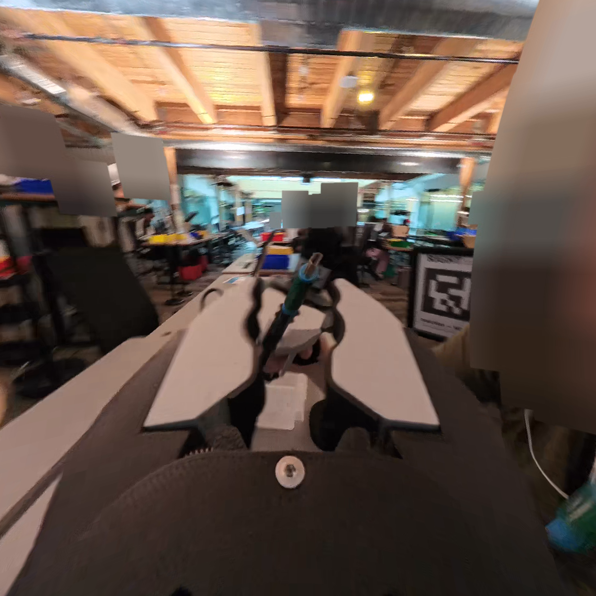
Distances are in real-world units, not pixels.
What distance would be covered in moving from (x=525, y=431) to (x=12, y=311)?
9.156ft

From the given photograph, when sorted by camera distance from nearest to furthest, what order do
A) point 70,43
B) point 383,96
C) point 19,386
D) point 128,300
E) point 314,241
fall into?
point 314,241, point 128,300, point 19,386, point 70,43, point 383,96

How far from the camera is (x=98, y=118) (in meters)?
3.985

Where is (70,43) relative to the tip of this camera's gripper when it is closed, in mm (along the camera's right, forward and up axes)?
(-2880, 3028, 3214)

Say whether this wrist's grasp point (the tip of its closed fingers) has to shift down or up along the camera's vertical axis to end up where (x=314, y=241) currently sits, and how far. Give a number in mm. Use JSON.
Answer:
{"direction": "up", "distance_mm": 54}

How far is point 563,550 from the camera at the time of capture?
10.86 inches

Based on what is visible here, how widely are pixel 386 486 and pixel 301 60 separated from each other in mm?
5194

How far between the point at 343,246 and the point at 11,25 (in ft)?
13.606

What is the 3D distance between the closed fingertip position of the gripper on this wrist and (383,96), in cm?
628.5

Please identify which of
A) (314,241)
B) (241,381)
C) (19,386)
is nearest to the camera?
(241,381)

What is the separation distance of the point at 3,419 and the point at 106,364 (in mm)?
1419

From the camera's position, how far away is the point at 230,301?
108mm

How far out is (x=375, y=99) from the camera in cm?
493.2

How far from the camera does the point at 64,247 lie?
2435mm

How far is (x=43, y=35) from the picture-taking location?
8.313 ft

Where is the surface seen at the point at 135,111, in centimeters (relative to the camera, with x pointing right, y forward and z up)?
(-297.2, 458.1, 340.9)

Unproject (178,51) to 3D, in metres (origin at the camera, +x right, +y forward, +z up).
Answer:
(-1.725, 3.623, 3.565)

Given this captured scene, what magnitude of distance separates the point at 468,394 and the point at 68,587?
0.092 m

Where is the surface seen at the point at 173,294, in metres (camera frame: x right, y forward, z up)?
(-1.735, 3.489, 0.045)

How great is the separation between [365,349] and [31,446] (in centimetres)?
62.5

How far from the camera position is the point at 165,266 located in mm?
4774

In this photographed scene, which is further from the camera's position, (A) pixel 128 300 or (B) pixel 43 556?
(A) pixel 128 300

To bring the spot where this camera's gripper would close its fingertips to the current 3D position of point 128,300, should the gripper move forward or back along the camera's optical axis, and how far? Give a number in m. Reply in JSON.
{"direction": "forward", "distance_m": 0.927}

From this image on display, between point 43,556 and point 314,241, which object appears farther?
point 314,241

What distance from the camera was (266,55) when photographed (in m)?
3.231

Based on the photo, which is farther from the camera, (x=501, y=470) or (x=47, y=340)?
(x=47, y=340)

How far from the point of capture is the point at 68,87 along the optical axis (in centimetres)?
345.1
